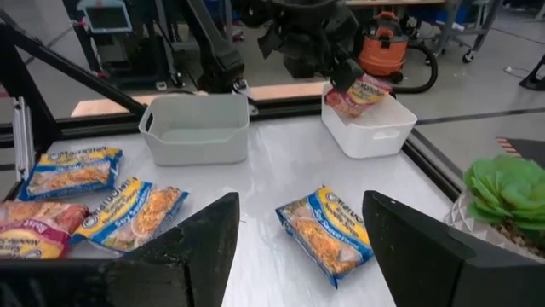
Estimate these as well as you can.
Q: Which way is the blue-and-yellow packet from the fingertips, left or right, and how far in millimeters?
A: 63 millimetres right
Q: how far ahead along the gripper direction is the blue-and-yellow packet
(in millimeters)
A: ~220 millimetres
